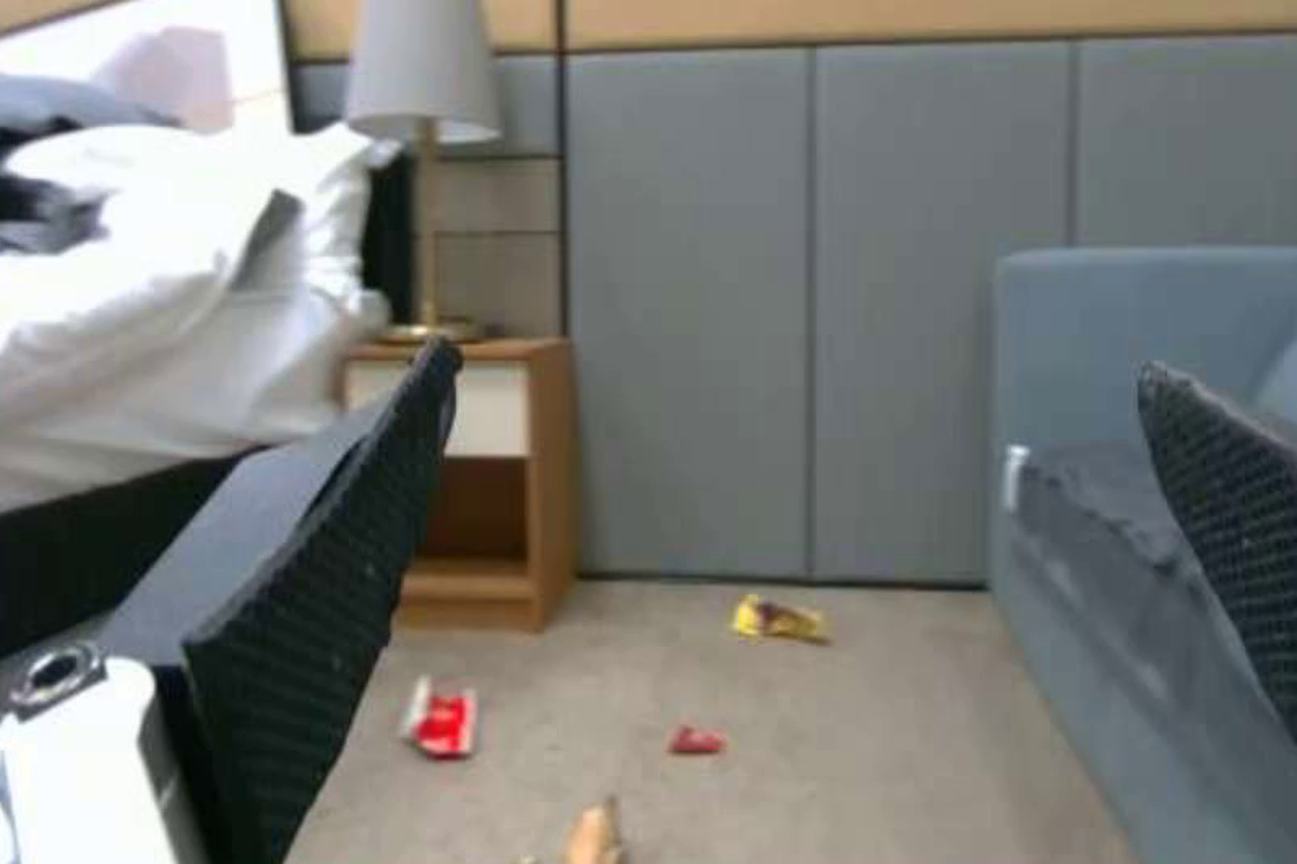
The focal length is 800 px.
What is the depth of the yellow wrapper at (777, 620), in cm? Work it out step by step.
True size: about 18.0 cm
Endpoints: (735, 610), (826, 633)
Size in pixels = sqrt((826 - 735)^2 + (633 - 610)^2) = 94 px
Depth = focal length * true size / size in pixels = 800 * 18.0 / 94 = 153.2 cm
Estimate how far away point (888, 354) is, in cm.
166.4
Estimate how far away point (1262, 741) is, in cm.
59.2
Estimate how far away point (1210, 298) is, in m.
1.380
